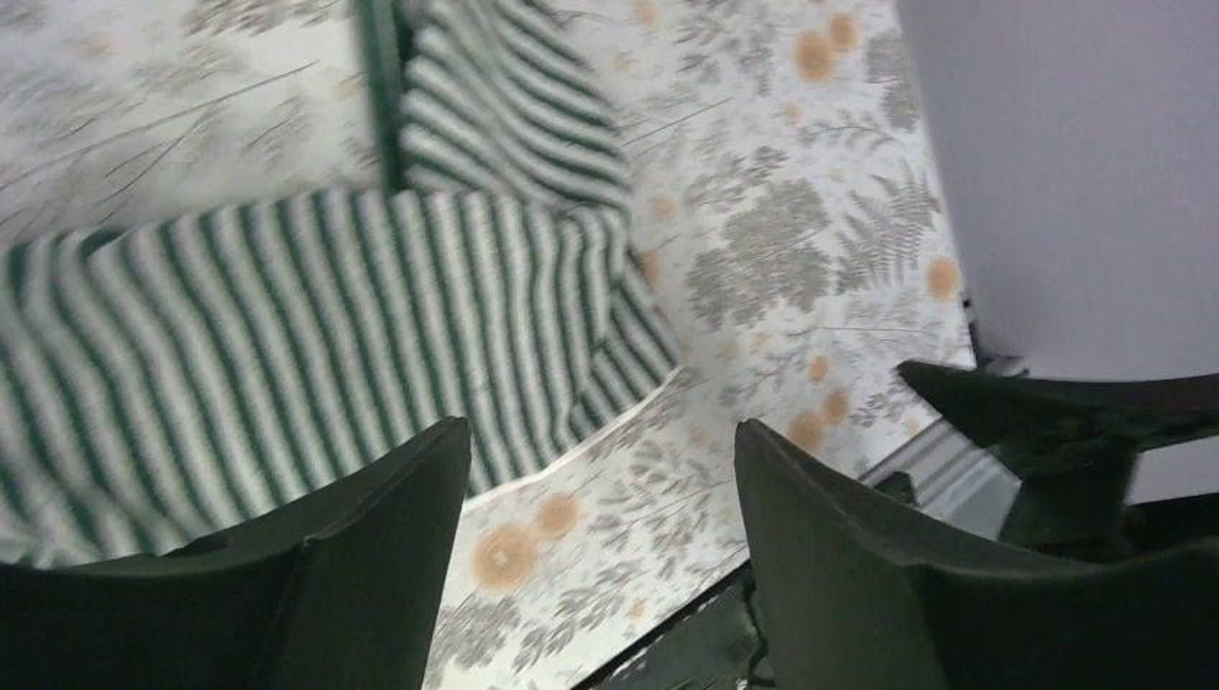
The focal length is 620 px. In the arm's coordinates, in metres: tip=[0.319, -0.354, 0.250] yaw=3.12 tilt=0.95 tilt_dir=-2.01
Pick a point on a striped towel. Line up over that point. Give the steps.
Striped towel: at (243, 341)
Going straight down, the gripper lands at: (404, 373)
Offset right in the picture ≈ -0.081 m
Offset up in the picture ≈ 0.018 m
Picture right, in the arm's axes = (cos(yaw), sin(yaw)) = (cos(3.12), sin(3.12)) = (-1.000, 0.022)
Picture up, in the arm's axes = (-sin(yaw), cos(yaw)) = (-0.022, -1.000)
Move = offset right × picture right + offset up × picture up = -0.081 × (-1.000, 0.022) + 0.018 × (-0.022, -1.000) = (0.081, -0.020) m
Target = tip + move = (0.319, -0.354) + (0.081, -0.020) = (0.400, -0.374) m
Distance to move = √(0.081² + (-0.020)²) = 0.083 m
Lined up already (within 0.02 m)? 0.083 ≥ 0.02, so no
